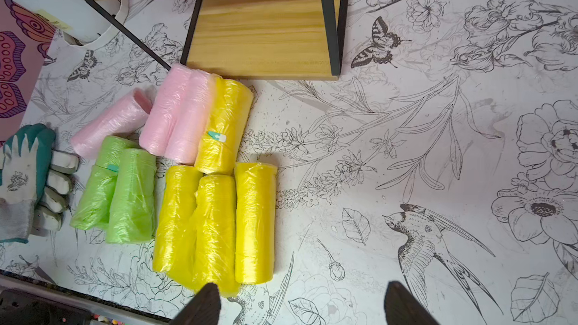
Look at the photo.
A hand sweeping in sideways from the left side of the frame would come level with which one first, the pink roll located at <122, 118> or the yellow roll located at <255, 174>? the pink roll
Hauling the yellow roll located at <255, 174> over to the green roll located at <131, 206>, which side of the yellow roll located at <255, 174> is the leading side, right or left? left
In a list sorted by increasing x-coordinate, would an object exactly at the image centre come before or after the pink roll located at <122, 118>? after
If someone accidentally deleted half the image and the green roll located at <131, 206> survived, which half went, right or left? right
